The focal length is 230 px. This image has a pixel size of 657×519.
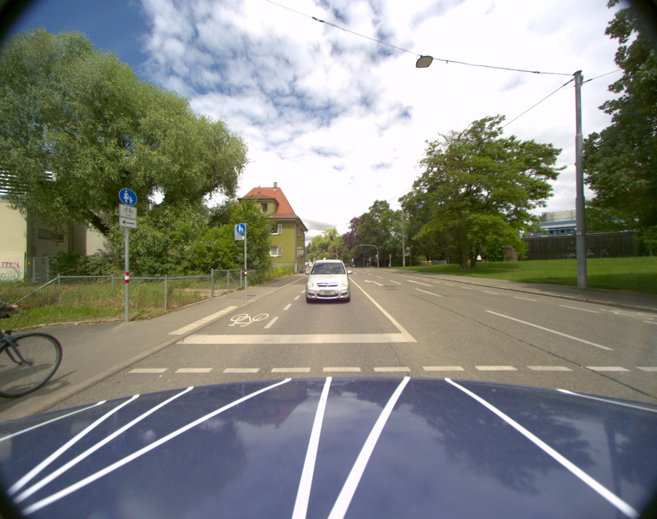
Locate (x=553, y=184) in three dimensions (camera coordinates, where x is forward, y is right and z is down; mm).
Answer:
(23884, 23130, -7980)

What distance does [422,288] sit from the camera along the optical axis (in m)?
13.0

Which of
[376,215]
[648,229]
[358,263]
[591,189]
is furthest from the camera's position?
[358,263]

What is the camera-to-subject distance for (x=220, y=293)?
11677 millimetres

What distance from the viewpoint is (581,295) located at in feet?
30.9

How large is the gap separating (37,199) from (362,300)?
20.6 meters

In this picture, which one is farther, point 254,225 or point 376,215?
point 376,215

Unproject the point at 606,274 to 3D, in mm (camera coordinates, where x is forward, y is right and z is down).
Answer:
(14880, 17880, 826)

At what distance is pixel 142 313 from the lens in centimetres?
673

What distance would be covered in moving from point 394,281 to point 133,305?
605 inches

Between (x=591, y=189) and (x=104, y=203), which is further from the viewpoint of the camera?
(x=104, y=203)

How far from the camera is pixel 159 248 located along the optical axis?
49.5ft

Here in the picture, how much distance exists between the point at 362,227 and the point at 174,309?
63.8 metres

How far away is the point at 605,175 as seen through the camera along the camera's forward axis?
27.9 ft

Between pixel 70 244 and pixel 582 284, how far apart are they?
39.5 m

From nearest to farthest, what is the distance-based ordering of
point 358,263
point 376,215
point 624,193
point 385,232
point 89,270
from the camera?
point 624,193 → point 89,270 → point 385,232 → point 376,215 → point 358,263

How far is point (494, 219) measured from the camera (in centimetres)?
2039

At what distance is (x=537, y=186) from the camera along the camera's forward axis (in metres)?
22.4

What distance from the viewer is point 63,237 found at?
22048mm

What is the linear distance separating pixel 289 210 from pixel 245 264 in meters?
16.5

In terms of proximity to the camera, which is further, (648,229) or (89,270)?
(89,270)

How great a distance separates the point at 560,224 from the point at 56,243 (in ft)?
351

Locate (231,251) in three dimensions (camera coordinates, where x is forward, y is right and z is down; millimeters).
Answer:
(14587, -6221, -652)
